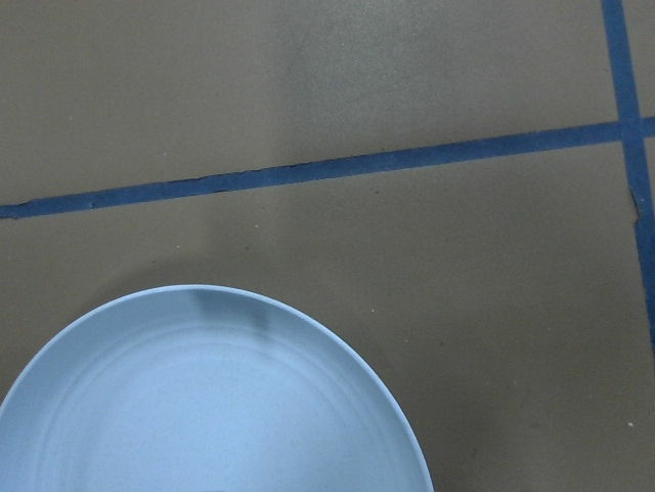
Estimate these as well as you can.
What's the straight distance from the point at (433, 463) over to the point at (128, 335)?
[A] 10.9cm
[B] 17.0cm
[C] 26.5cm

B

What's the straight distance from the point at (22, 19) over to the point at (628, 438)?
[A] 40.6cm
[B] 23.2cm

A

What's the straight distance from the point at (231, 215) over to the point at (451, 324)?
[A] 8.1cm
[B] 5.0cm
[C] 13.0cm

C

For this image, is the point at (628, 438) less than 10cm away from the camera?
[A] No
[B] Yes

A

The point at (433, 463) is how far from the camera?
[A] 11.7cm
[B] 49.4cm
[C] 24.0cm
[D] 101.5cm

C

